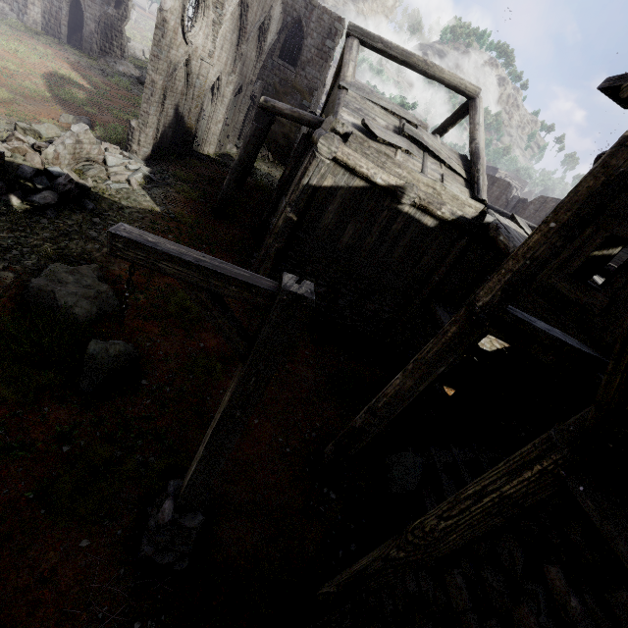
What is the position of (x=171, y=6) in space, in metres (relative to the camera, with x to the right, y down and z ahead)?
(-5.31, -11.44, 11.68)

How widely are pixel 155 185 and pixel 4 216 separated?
18.4 feet

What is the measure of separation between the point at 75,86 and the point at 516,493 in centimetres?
2773

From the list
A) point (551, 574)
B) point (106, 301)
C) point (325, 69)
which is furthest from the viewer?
point (325, 69)

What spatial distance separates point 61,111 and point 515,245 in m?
21.3

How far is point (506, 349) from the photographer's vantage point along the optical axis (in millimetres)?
11586

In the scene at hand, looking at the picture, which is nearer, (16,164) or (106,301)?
(106,301)

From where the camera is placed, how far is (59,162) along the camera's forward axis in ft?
33.5

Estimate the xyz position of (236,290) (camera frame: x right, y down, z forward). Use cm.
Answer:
(-60, -18, 246)

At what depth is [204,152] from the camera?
2028 centimetres

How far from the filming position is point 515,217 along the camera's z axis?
9.52 m

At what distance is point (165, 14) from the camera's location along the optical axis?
11.7 meters

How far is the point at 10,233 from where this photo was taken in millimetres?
7672

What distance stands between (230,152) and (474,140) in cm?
1872

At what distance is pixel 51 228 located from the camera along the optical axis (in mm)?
8367

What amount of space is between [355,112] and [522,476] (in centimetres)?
910

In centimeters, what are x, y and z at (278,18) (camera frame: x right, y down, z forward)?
(-244, -2018, 2142)

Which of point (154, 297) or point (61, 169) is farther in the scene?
point (61, 169)

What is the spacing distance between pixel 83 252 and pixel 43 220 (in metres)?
1.52

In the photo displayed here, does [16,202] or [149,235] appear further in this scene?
[16,202]

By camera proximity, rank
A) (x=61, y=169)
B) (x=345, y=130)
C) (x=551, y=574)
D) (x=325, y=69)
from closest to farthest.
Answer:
(x=551, y=574)
(x=345, y=130)
(x=61, y=169)
(x=325, y=69)

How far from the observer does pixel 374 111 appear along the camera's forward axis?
8.95 metres

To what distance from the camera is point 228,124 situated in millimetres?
21406
